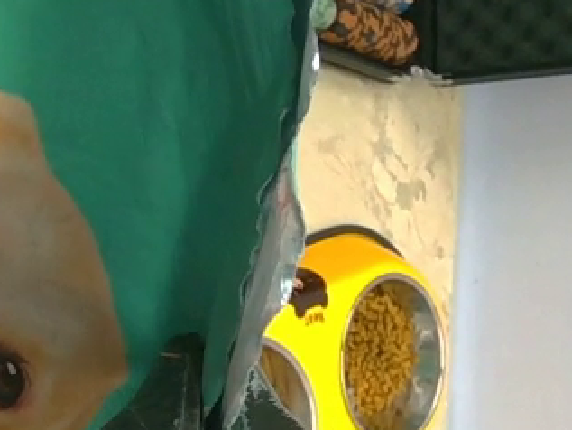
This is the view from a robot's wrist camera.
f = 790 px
> Is the point at (385,60) out past 100 centimeters from the camera? Reply YES or NO.
NO.
> Between the point at (0,271) and the point at (31,280), how far is it?
About 0.7 centimeters.
> If I'm looking through this camera, how far away is the point at (522,129)?
About 79.5 centimeters.
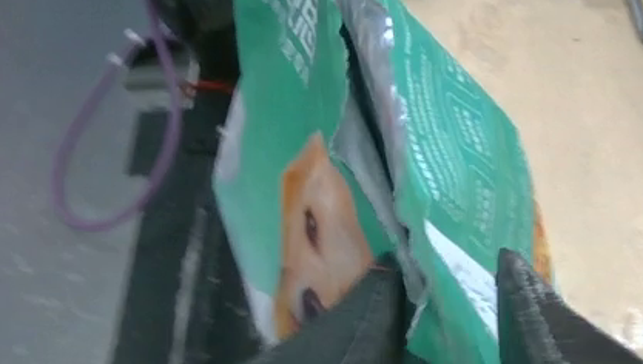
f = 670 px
> Is the point at (82,353) out past 100 centimeters from the camera? Reply YES or NO.
NO.
> Between the point at (62,201) and the point at (275,286), how far is it?
About 36.6 centimeters.
> If I'm looking through this camera, how far away is the point at (56,82)?
About 66.2 centimeters.
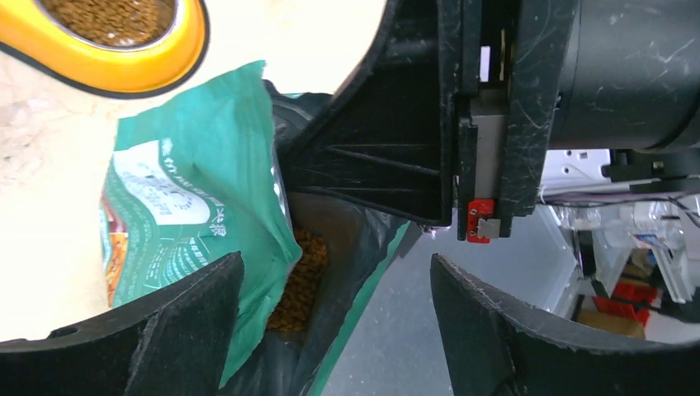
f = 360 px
> Is the point at (245,81) out past 7.6 centimeters from the camera? Reply YES or NO.
YES.
> Between the point at (47,374) and the point at (377,82), how far is it?
About 10.1 centimeters.
> If I'm looking through this camera, how far away is the point at (338,62)?
About 58.1 centimeters.
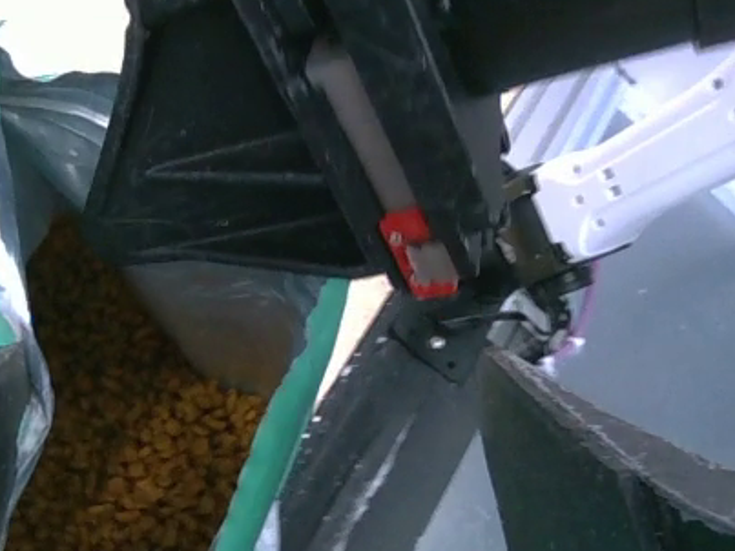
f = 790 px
> Is the point at (575,31) out past 20 centimeters from the camera? Reply YES or NO.
NO.
> Between the point at (721,451) and the point at (303,550), how far is it?
About 40.3 centimeters.
> If I'm looking through this camera, how far away is the point at (341,396)?
About 57.2 centimeters.
